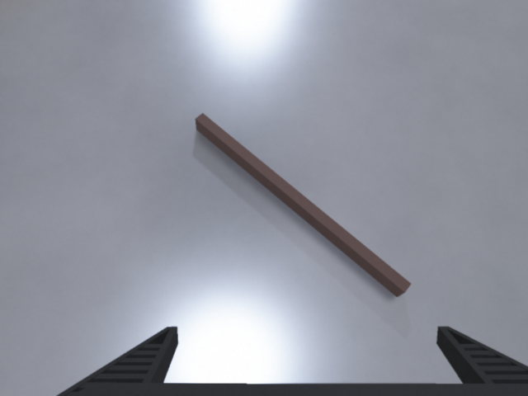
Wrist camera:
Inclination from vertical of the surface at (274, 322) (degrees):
90
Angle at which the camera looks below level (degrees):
64
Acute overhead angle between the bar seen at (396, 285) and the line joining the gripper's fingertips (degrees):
42
